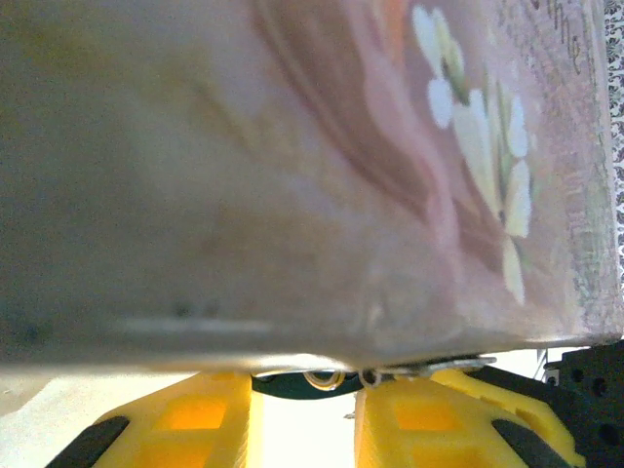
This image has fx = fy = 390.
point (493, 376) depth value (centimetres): 12.9
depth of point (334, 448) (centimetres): 19.9
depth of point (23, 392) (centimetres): 9.7
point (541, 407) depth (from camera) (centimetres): 12.2
